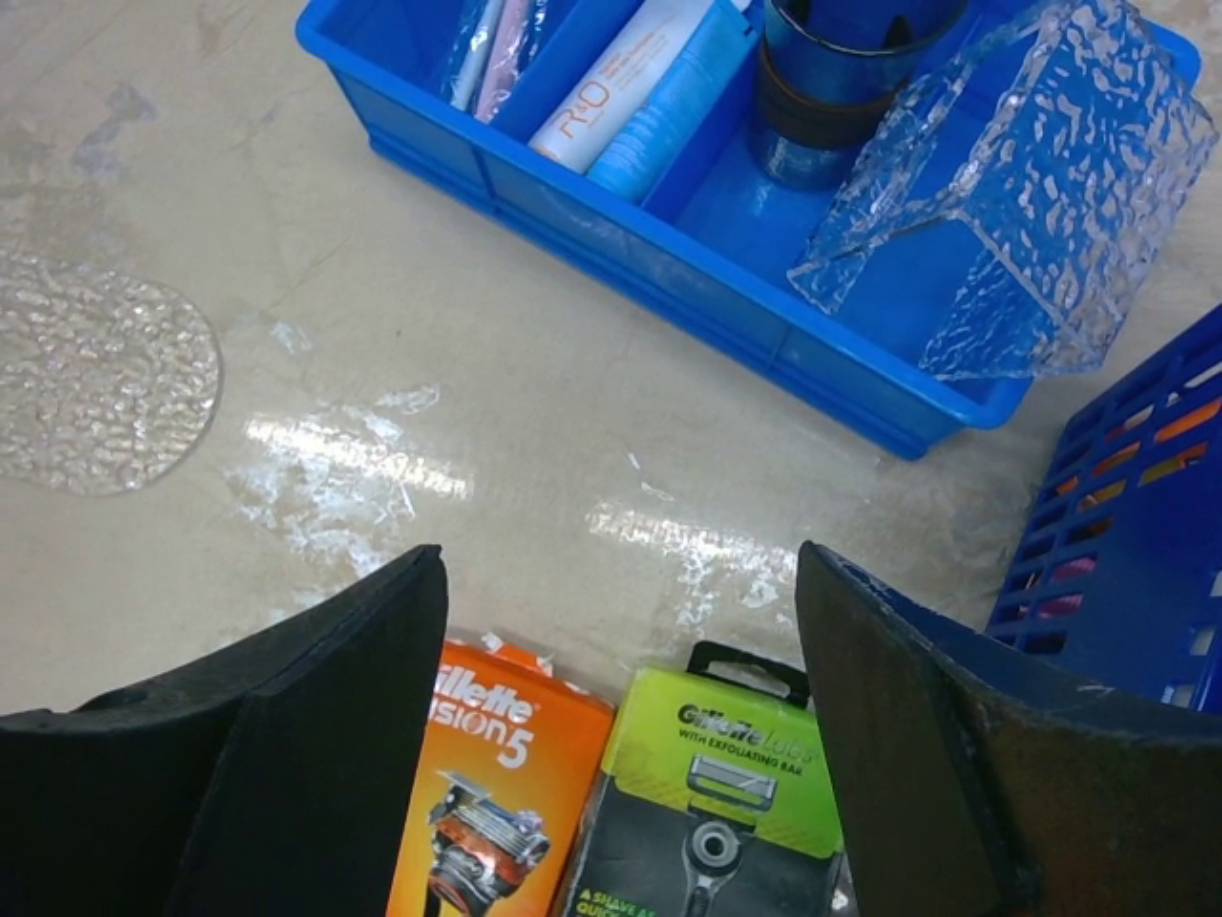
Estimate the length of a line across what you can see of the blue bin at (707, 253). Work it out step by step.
Actual span ≈ 12.2 cm
Edge pixels: (614, 287), (747, 60)
Apparent span = sqrt((747 - 614)^2 + (287 - 60)^2) = 263 px
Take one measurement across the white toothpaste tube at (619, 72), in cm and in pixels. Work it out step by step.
Actual span ≈ 3.3 cm
Edge pixels: (599, 56), (648, 95)
Apparent span = sqrt((648 - 599)^2 + (95 - 56)^2) = 63 px
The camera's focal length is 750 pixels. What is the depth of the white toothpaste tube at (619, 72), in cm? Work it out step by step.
Depth = focal length * actual span / apparent span = 750 * 3.3 / 63 = 39.3 cm
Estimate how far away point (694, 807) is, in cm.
29.2
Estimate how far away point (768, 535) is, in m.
0.36
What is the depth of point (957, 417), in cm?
28.7
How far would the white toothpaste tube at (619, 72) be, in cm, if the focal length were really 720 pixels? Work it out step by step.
Depth = focal length * actual span / apparent span = 720 * 3.3 / 63 = 37.7 cm
